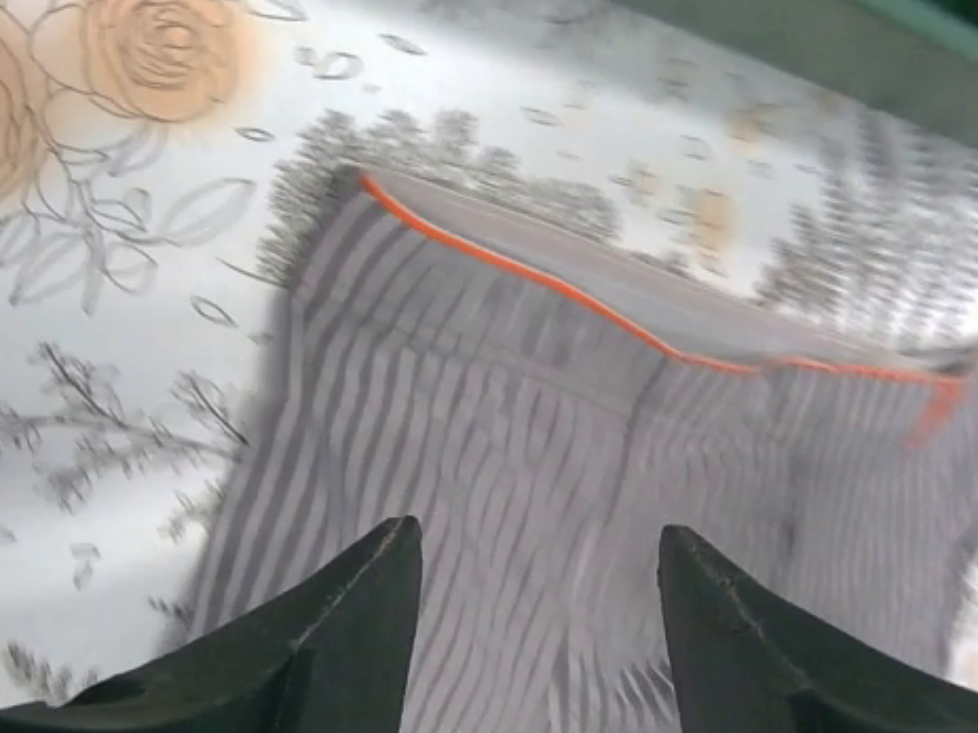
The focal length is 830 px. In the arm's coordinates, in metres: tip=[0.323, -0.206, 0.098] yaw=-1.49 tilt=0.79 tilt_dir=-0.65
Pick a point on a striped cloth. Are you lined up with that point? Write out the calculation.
Striped cloth: pixel (461, 396)
Where the gripper would land if lowered vertically: (385, 439)
Gap right in the picture ~ 0.021 m
Gap up in the picture ~ 0.008 m
Picture right, in the arm's axes = (cos(yaw), sin(yaw)) = (cos(-1.49), sin(-1.49)) = (0.081, -0.997)
Picture up, in the arm's axes = (-sin(yaw), cos(yaw)) = (0.997, 0.081)
Move = gap right * picture right + gap up * picture up = 0.021 * (0.081, -0.997) + 0.008 * (0.997, 0.081) = (0.010, -0.020) m
Goal = tip + move = (0.323, -0.206) + (0.010, -0.020) = (0.333, -0.226) m
Length of the move = sqrt(0.010**2 + (-0.020)**2) = 0.022 m
Lined up (within 0.02 m)? 0.022 >= 0.02, so no
